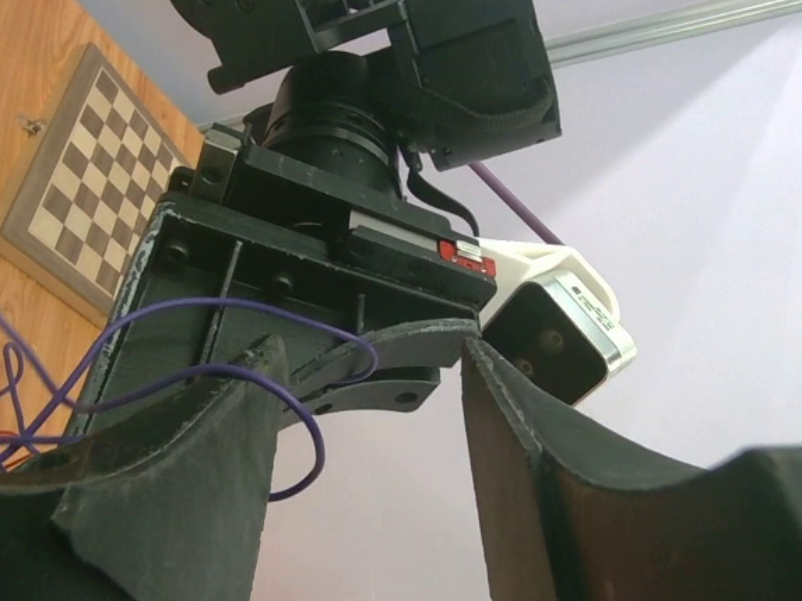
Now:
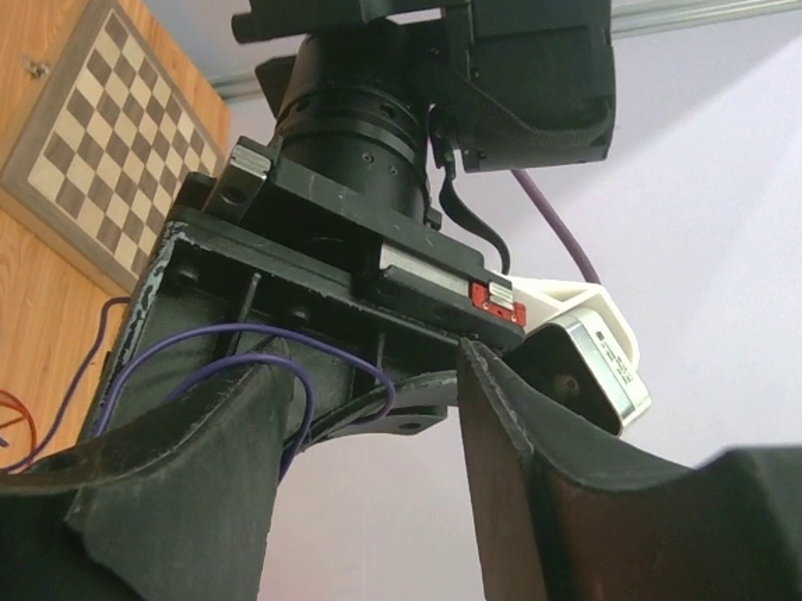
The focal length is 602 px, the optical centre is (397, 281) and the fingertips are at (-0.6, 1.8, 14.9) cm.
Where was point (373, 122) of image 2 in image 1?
[341, 126]
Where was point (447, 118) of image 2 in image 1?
[408, 121]
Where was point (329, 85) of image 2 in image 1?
[301, 106]
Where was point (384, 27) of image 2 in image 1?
[348, 61]
